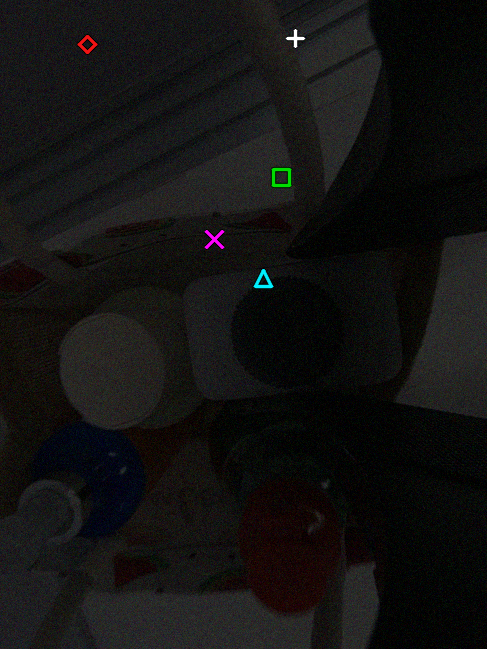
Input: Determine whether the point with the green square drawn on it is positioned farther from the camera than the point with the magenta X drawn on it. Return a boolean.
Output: true
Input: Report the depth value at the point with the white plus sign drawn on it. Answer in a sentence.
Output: The camera is separated from the point with the white plus sign drawn on it by 0.305 m.
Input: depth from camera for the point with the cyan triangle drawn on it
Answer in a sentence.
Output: The point with the cyan triangle drawn on it sits 0.135 m from the camera.
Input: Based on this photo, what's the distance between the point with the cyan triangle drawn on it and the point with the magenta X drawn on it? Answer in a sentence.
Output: Going straight from the point with the cyan triangle drawn on it to the point with the magenta X drawn on it covers 0.049 m.
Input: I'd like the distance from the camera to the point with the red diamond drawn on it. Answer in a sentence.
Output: The camera sees the point with the red diamond drawn on it at a depth of 0.286 m.
